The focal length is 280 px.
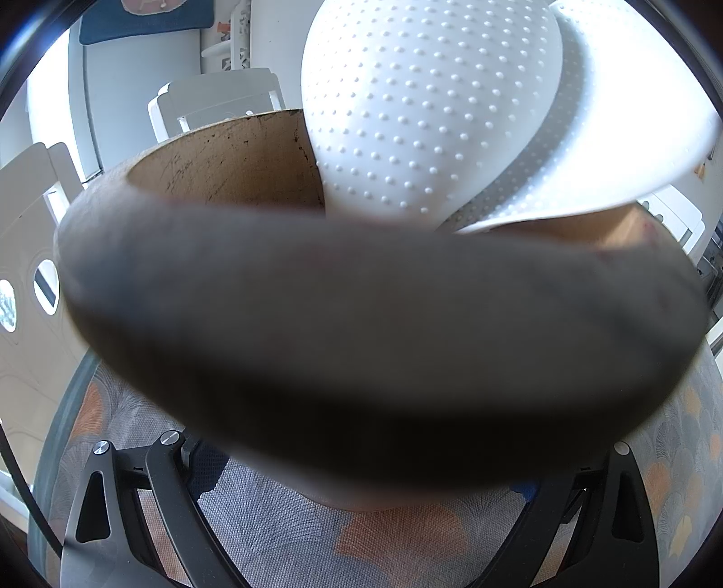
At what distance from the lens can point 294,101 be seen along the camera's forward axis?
2.054 feet

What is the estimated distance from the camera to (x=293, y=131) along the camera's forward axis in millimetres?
150
